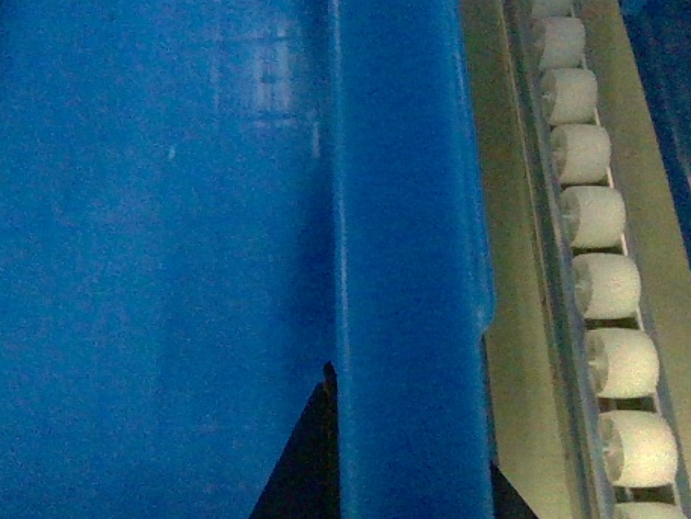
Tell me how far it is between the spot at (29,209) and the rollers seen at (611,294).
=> about 0.252 metres
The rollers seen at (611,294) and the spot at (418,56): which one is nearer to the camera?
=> the spot at (418,56)
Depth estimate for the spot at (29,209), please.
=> about 0.244 metres
